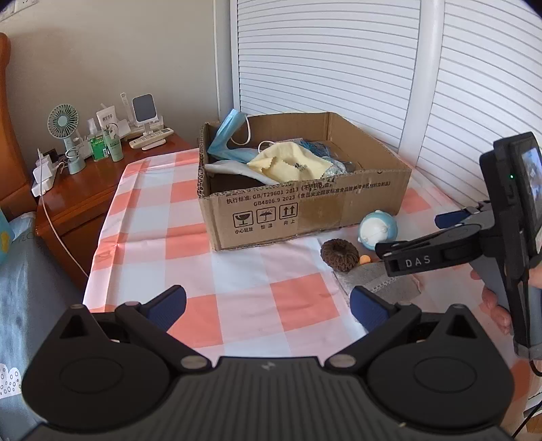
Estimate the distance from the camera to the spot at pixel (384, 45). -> 40.8 cm
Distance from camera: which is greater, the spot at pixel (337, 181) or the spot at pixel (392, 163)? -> the spot at pixel (392, 163)
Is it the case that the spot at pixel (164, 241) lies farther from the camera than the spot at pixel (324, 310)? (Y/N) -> Y
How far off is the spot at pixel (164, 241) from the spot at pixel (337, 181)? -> 21.1 cm
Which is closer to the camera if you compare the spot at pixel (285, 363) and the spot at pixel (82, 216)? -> the spot at pixel (285, 363)
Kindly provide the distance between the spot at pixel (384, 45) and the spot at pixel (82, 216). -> 77.9 cm
